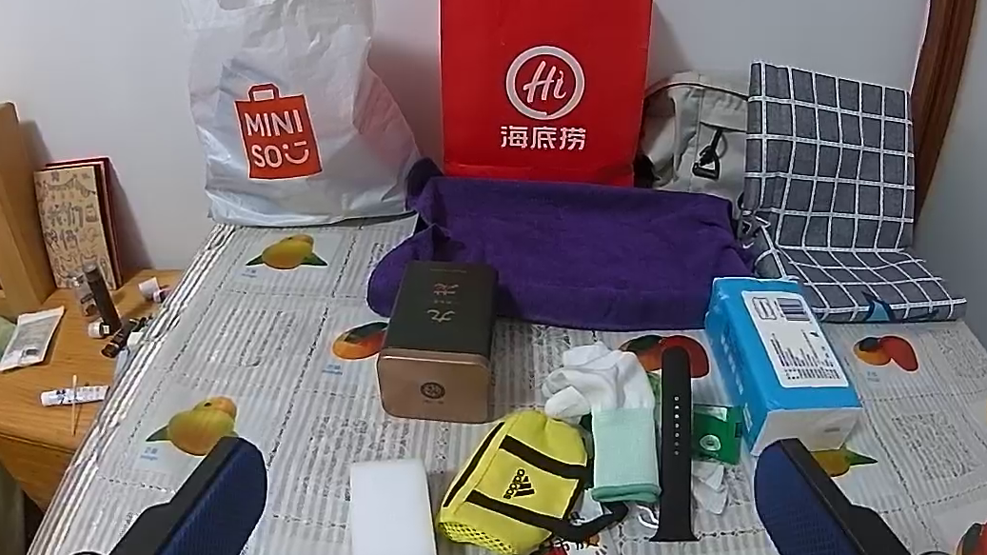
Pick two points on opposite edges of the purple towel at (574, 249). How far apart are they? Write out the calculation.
Real size ≈ 33.6 cm
Endpoints: (408, 238), (744, 261)
Size in the image = √((744 − 408)² + (261 − 238)²) = 337 px
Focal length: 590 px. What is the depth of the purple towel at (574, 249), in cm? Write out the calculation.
Depth = focal length × real size / size in the image = 590 × 33.6 / 337 = 58.8 cm
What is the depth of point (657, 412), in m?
0.382
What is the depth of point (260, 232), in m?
0.625
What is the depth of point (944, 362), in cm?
49.6
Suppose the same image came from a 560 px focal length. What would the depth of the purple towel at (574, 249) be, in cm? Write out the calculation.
Depth = focal length × real size / size in the image = 560 × 33.6 / 337 = 55.8 cm
